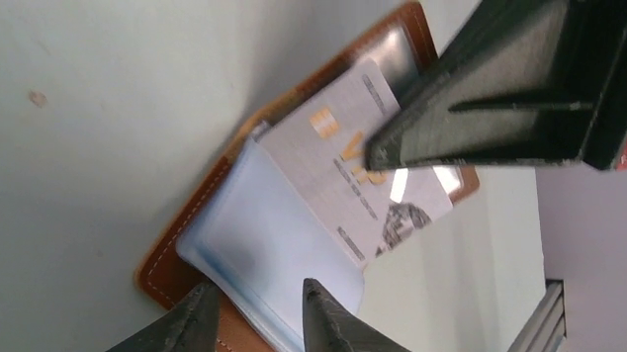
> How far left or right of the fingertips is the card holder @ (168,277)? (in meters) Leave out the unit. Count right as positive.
-0.030
